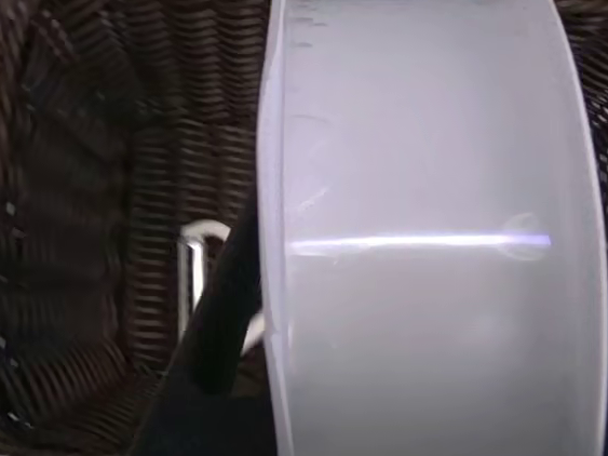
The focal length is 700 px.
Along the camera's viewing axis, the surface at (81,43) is thirty centimetres out.
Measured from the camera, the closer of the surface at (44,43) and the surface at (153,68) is the surface at (44,43).
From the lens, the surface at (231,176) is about thirty-five centimetres away.
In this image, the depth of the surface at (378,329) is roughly seven centimetres.
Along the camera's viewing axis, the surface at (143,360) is thirty-three centimetres out.
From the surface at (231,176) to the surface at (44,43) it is eleven centimetres.
